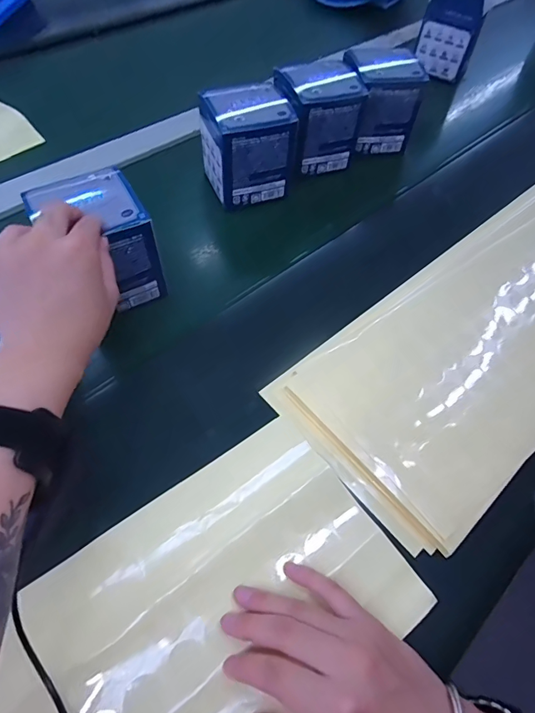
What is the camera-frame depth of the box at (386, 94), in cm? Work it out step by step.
Opposite edges: (385, 47), (385, 154)
Real span across the view ≈ 13.4 cm
Span in pixels = 154 - 47 = 107 px
Focal length ≈ 420 px
Depth = focal length · real span / span in pixels = 420 · 13.4 / 107 = 52.6 cm
